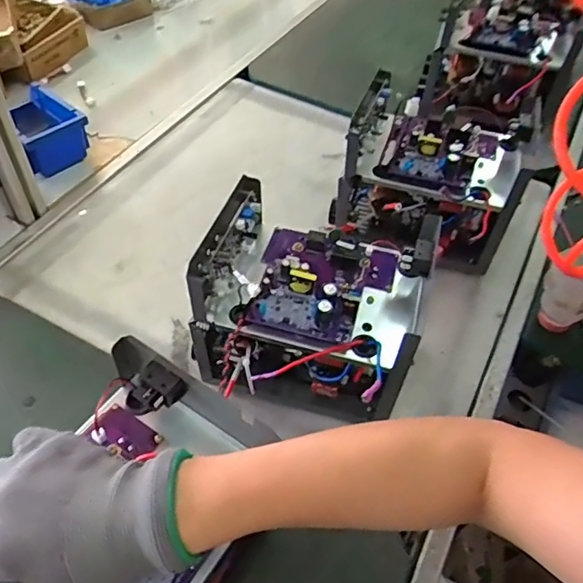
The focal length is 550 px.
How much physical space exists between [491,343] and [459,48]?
0.52 meters

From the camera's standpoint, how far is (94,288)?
0.71 m

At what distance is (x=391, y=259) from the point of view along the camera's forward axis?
0.57m

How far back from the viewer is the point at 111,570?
288 millimetres

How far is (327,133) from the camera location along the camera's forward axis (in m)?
0.90

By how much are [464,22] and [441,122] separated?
1.026 feet

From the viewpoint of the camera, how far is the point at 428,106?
910 mm

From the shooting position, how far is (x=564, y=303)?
624 mm

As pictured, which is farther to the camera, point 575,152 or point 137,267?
point 575,152

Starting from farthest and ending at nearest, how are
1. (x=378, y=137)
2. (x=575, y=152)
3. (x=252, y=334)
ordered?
(x=575, y=152), (x=378, y=137), (x=252, y=334)

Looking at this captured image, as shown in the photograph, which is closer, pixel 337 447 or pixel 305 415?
pixel 337 447

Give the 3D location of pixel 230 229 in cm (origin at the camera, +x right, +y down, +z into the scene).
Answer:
(-5.8, -5.9, 52.2)

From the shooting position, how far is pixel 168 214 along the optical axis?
77.9cm

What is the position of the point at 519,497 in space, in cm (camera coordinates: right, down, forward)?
(12.6, 11.3, 30.2)

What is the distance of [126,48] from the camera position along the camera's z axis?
1.07 m

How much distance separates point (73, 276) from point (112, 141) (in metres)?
0.27

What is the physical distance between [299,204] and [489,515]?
0.55 m

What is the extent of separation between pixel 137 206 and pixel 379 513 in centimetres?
59.9

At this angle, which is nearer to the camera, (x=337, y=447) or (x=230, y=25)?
(x=337, y=447)

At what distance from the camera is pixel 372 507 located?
0.33 metres

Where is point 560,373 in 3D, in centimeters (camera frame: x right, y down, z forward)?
(33.0, 10.1, 67.2)

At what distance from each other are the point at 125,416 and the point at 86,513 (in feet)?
0.50

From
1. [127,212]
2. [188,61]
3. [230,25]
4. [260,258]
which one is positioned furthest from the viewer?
[230,25]
